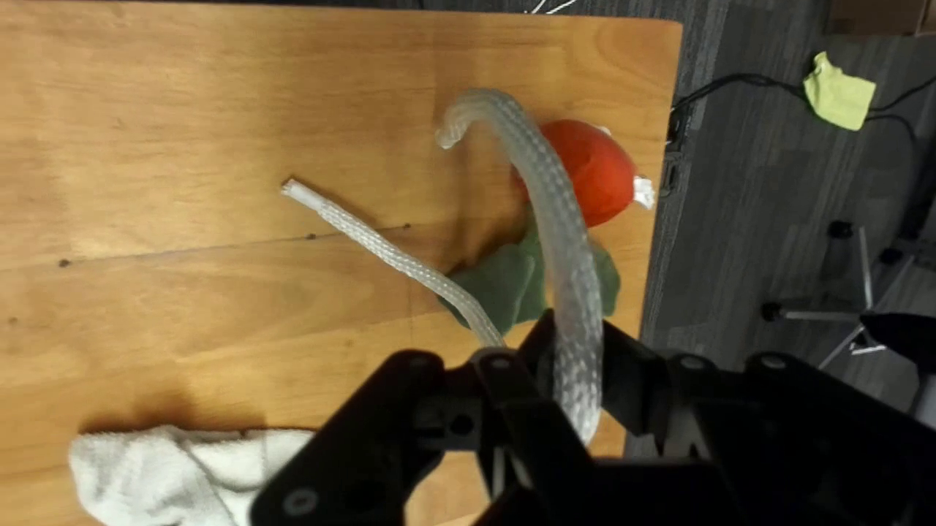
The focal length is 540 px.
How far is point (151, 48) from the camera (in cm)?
30.0
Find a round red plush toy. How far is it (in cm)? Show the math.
Location: (596, 176)
Edges: (574, 120), (619, 213)
Span in the image = sqrt((619 - 574)^2 + (213 - 120)^2) = 103 px
Real span: about 7.4 cm
Distance from the camera = focal length * real span / span in the image = 540 * 7.4 / 103 = 38.8 cm
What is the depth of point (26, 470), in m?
0.360
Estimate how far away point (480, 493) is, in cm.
52.4
